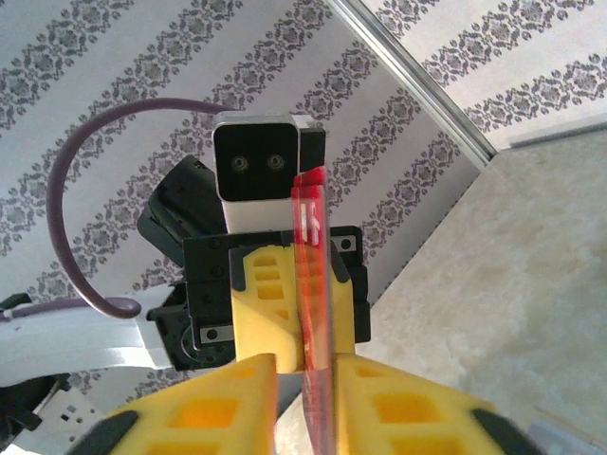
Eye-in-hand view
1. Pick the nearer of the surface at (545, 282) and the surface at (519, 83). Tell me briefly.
The surface at (545, 282) is closer.
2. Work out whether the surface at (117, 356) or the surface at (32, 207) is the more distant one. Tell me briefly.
Looks like the surface at (32, 207).
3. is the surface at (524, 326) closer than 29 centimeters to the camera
No.
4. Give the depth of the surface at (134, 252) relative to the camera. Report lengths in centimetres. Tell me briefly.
Maybe 70.4 centimeters.
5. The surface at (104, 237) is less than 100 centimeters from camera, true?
Yes.
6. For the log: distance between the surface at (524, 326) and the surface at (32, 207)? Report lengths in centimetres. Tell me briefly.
Approximately 79.1 centimeters.
